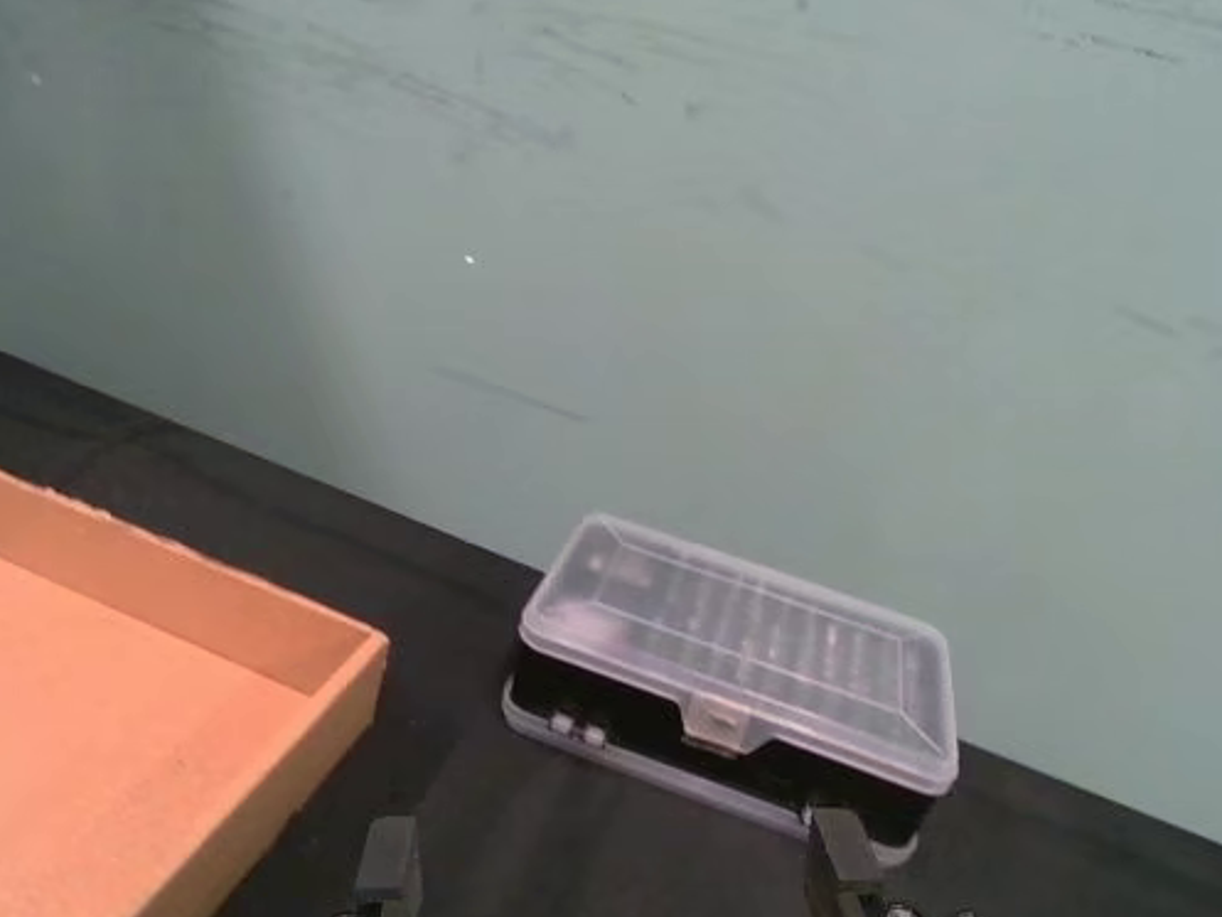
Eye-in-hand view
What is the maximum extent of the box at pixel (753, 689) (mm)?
151 mm

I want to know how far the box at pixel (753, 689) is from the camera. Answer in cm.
32.8 cm

